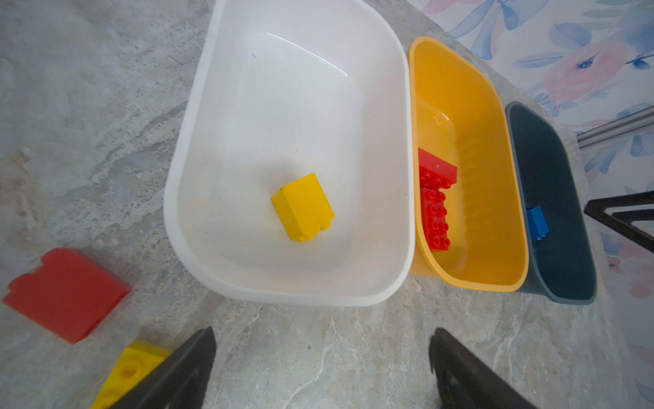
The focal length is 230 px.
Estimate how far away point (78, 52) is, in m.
0.162
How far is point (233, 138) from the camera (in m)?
0.194
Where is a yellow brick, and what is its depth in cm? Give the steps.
Position in the image: (304, 207)
Edges: (281, 220), (326, 198)
Size in pixels = sqrt((326 - 281)^2 + (220 - 198)^2) = 50 px
Actual size ≈ 4.1 cm
Distance from the camera = focal length * actual size / size in pixels = 230 * 4.1 / 50 = 18.9 cm
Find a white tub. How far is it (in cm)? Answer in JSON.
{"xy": [300, 71], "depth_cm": 23.8}
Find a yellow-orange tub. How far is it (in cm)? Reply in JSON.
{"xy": [488, 148], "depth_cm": 29.3}
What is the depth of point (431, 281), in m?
0.263
